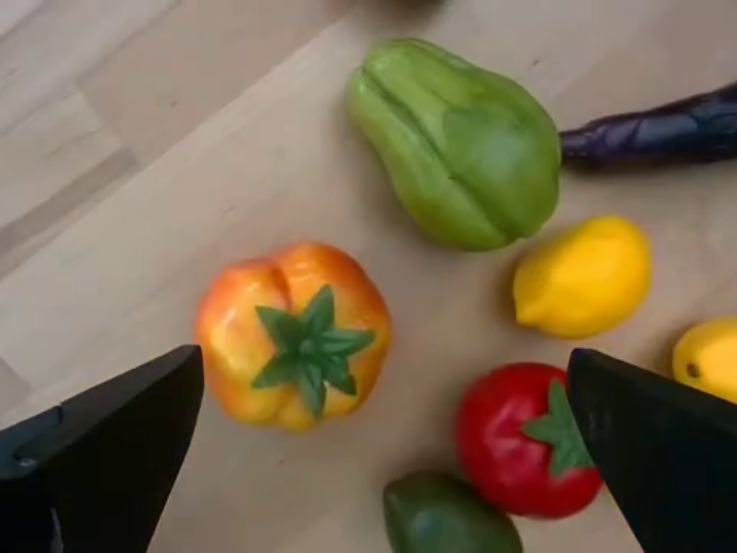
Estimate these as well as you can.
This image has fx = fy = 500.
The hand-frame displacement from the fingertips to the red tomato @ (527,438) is 76 millimetres to the right, 78 millimetres down and 78 millimetres forward.
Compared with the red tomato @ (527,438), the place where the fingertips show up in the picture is higher.
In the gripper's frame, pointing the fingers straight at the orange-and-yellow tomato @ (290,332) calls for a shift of 22 millimetres to the left and 23 millimetres down.
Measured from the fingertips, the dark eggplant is 217 millimetres away.
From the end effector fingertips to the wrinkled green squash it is 119 millimetres.
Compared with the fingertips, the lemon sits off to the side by 103 millimetres to the right.
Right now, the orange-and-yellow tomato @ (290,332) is 74 millimetres from the gripper tips.
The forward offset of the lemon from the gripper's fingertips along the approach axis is 110 millimetres.
